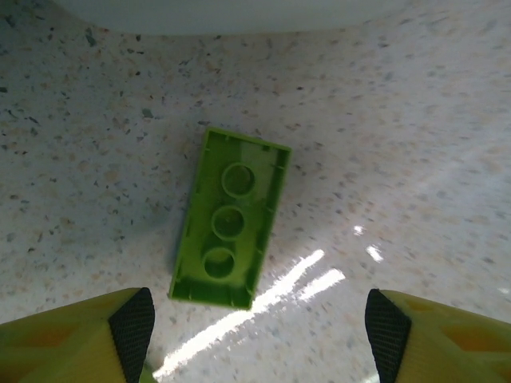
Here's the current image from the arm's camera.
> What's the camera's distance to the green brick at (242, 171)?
11.3 centimetres
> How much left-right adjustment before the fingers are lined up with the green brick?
Left: 0.7 centimetres
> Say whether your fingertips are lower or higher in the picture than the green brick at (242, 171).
Lower
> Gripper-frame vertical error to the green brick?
Up: 2.8 centimetres
